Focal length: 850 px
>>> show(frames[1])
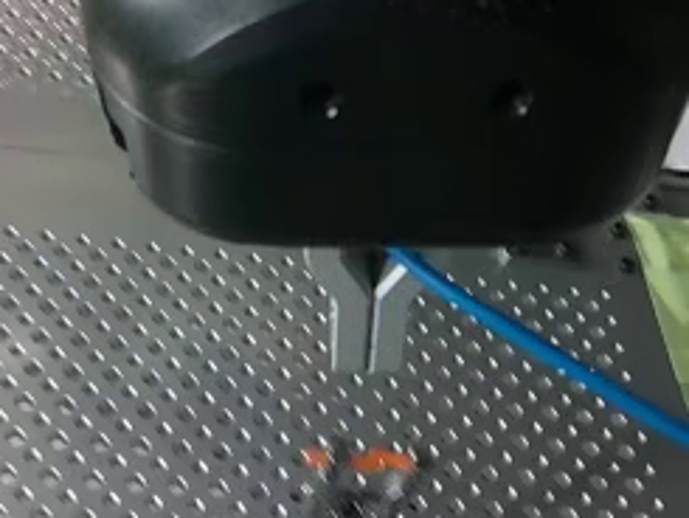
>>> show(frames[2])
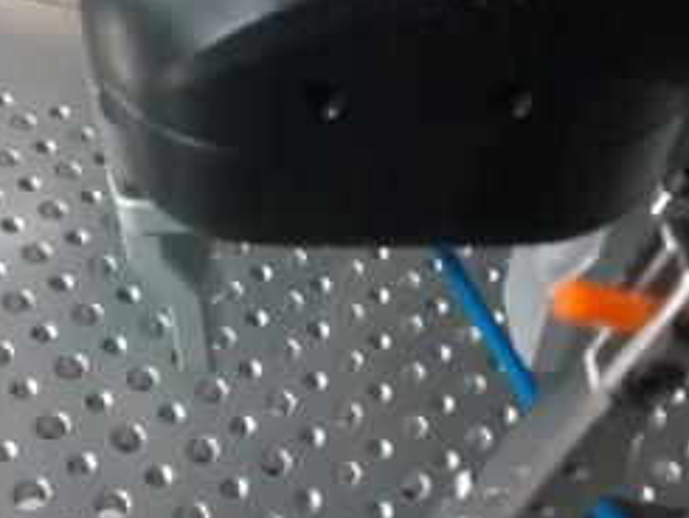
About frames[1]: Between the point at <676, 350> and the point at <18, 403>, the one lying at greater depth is the point at <676, 350>.
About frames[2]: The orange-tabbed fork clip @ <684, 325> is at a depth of 2.4 in.
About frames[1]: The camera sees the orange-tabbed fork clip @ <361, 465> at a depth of 17.0 in.
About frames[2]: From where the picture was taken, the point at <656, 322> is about 2.4 in away.
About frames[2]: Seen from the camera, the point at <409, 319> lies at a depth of 11.1 in.
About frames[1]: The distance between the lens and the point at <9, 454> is 15.7 in.
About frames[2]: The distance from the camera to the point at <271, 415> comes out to 9.5 in.
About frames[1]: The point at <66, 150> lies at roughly 20.9 in from the camera.
